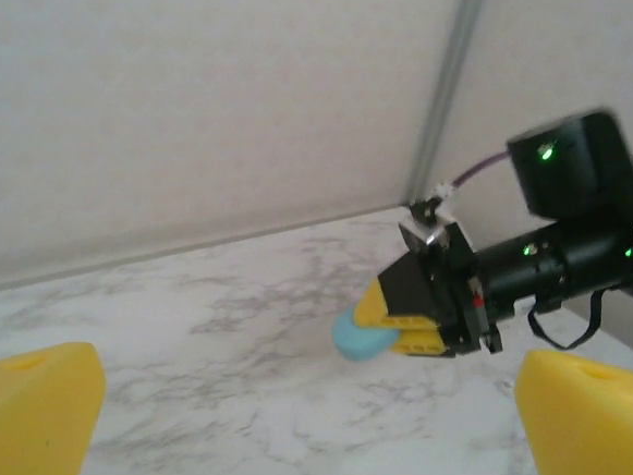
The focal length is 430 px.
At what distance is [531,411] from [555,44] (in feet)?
2.649

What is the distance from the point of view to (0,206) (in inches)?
20.06

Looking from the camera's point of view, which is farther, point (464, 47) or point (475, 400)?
point (464, 47)

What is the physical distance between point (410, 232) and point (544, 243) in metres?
0.112

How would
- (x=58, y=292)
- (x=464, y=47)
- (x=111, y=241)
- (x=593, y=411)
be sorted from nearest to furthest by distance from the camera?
(x=593, y=411), (x=58, y=292), (x=111, y=241), (x=464, y=47)

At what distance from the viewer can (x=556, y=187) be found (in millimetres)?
293

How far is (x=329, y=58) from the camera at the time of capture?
683 mm

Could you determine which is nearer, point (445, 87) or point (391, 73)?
point (391, 73)

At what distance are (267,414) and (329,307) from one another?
0.200 metres

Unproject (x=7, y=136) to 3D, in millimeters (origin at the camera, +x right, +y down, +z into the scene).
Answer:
(-356, -116, 477)

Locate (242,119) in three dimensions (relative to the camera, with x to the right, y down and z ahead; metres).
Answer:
(-0.113, -0.179, 0.646)

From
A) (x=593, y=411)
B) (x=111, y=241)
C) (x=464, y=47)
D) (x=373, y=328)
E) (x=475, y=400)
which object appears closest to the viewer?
(x=593, y=411)

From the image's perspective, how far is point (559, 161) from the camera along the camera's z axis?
0.942 ft

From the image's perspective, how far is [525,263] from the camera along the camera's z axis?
308 mm

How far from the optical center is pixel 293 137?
0.724 meters

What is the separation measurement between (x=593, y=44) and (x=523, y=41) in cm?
11.5

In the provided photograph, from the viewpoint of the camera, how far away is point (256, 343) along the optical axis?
1.717ft

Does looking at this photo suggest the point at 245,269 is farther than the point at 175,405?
Yes

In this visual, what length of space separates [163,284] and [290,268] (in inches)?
7.57

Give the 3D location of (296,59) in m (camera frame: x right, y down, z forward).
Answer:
(-0.030, -0.271, 0.648)

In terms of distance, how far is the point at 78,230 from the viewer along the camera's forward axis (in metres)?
0.584

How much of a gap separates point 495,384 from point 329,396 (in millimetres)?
215

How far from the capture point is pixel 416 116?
0.885 meters
